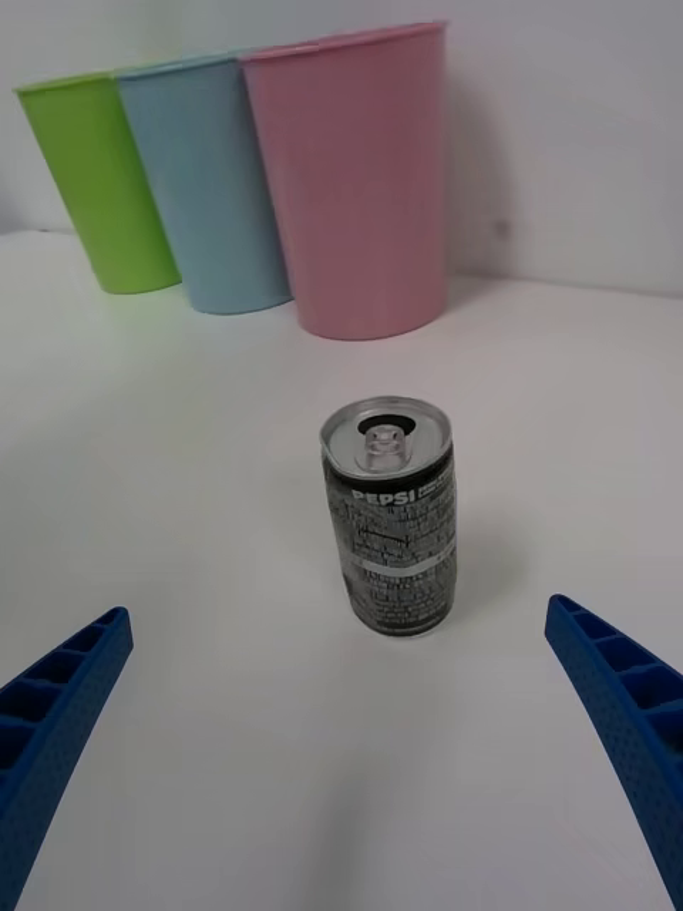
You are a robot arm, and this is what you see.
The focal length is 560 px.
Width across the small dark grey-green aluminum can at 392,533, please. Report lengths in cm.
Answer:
about 5 cm
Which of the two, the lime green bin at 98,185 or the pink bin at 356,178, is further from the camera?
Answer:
the lime green bin
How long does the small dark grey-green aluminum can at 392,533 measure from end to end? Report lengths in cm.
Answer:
about 11 cm
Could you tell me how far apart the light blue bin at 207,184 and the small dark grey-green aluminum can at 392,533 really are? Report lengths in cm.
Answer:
about 42 cm
